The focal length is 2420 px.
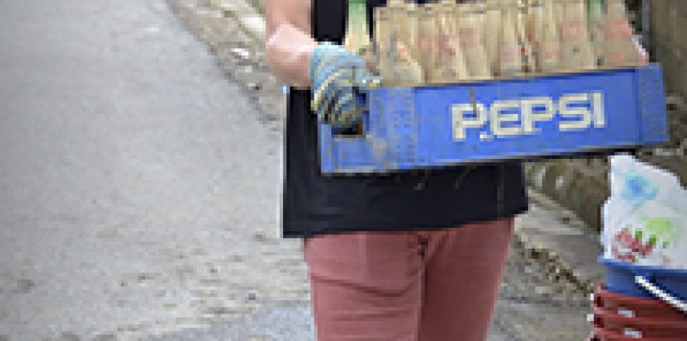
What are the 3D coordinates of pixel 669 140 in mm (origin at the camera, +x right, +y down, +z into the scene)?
(662, -60, 4914)

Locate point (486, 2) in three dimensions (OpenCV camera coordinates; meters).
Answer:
(0.29, -0.34, 4.86)

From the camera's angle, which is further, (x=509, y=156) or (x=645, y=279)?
(x=645, y=279)

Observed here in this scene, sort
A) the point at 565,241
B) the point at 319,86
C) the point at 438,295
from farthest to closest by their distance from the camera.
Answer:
the point at 565,241, the point at 438,295, the point at 319,86

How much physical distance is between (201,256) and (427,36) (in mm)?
6657

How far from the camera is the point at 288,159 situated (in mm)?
5344

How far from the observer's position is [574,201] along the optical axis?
12.5m

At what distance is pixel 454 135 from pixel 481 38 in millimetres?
241

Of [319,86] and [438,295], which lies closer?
[319,86]

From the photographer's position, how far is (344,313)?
204 inches

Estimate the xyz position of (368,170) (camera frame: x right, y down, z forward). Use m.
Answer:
(0.05, 0.00, 4.70)

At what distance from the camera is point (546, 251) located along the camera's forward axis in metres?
11.4

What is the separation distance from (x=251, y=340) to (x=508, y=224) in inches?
160

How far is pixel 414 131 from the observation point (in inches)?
184

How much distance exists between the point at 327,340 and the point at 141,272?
18.8 feet

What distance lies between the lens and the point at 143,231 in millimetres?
11883

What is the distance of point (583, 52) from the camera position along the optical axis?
4.83 metres

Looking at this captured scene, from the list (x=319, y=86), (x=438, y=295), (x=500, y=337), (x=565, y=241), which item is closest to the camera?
(x=319, y=86)

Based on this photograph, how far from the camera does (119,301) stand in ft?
33.9

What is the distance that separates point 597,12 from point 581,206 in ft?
24.8

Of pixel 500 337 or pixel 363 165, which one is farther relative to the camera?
pixel 500 337

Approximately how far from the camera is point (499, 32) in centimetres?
483

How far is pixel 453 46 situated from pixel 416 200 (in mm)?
547
